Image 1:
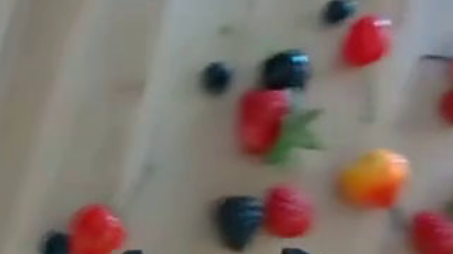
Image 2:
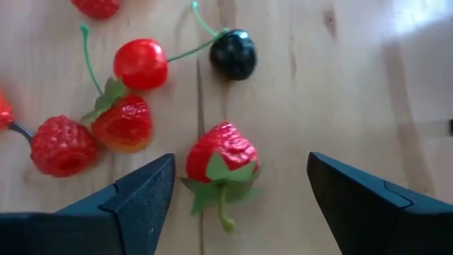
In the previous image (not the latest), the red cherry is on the right.
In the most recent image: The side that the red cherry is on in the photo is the left.
